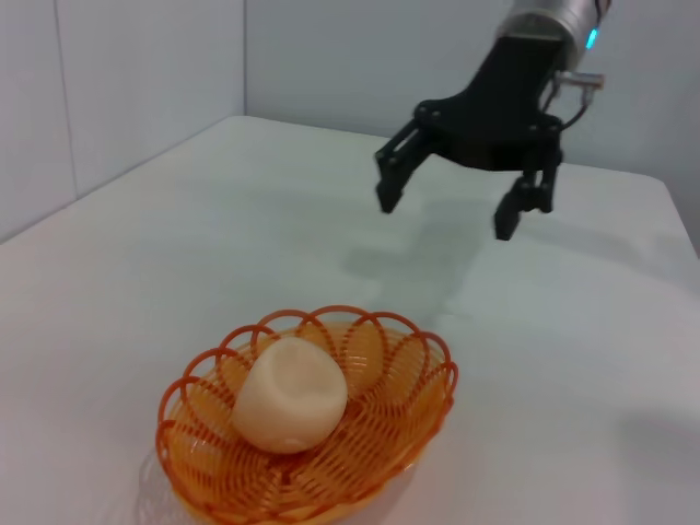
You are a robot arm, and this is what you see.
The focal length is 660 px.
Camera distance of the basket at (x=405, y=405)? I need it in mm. 391mm.
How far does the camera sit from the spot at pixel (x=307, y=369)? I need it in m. It's roughly 0.36m from the lens.
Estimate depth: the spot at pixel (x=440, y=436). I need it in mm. 398mm, roughly.
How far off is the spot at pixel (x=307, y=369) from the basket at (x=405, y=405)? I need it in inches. Around 3in, point to point.
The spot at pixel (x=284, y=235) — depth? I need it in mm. Depth: 625mm.
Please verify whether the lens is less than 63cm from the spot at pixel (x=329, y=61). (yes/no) No
